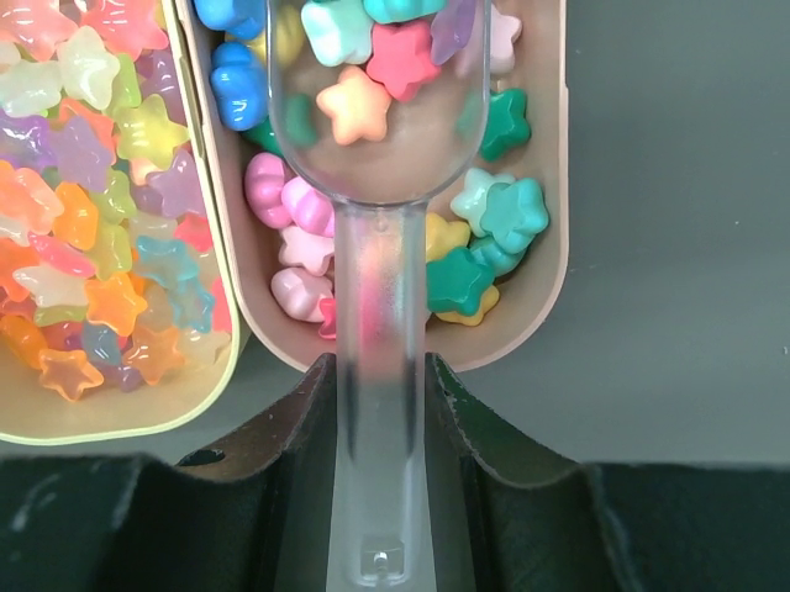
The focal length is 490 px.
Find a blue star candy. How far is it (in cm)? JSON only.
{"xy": [240, 74], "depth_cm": 13.3}
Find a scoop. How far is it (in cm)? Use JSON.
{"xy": [379, 184], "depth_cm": 12.1}
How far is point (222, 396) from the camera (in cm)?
20.1
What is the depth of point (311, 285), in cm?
16.8
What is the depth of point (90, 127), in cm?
14.3
